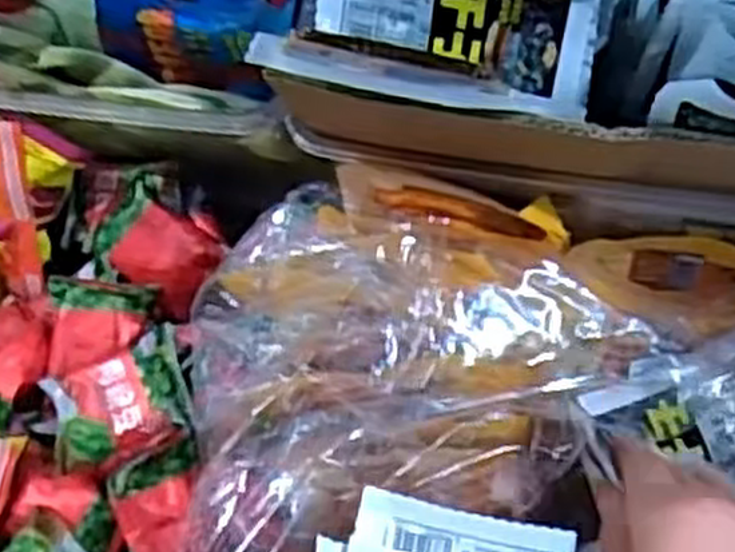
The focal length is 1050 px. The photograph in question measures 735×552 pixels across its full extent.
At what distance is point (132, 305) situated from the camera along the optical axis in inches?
21.56

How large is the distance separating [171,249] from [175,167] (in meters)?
0.05

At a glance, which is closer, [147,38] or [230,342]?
[230,342]

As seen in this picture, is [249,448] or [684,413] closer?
[249,448]

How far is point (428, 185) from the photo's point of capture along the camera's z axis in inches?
20.04

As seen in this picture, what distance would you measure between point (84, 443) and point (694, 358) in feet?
1.04

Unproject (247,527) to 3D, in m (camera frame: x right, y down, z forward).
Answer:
(-0.049, 0.103, 0.440)

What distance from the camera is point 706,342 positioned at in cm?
56.1

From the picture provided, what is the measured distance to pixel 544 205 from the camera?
50.6 cm

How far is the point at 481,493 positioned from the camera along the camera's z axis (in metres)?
0.51

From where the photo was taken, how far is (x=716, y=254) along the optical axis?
0.53 metres

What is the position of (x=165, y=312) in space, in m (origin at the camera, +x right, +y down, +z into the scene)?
(-0.106, 0.019, 0.568)

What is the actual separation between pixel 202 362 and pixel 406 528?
0.404 feet

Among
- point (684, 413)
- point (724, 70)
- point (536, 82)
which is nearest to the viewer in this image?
point (724, 70)

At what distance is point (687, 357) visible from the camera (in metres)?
0.56

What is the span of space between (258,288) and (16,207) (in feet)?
0.51

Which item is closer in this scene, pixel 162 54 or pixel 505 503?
pixel 505 503

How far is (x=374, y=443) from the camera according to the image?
1.522 feet

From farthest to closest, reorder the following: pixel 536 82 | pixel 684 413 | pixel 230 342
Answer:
pixel 684 413 > pixel 230 342 > pixel 536 82

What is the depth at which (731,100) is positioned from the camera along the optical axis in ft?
1.26

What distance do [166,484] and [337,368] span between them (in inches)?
4.25

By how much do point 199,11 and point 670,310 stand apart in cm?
29.4

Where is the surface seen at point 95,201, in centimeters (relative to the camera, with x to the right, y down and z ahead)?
(-14.6, -4.1, 58.2)
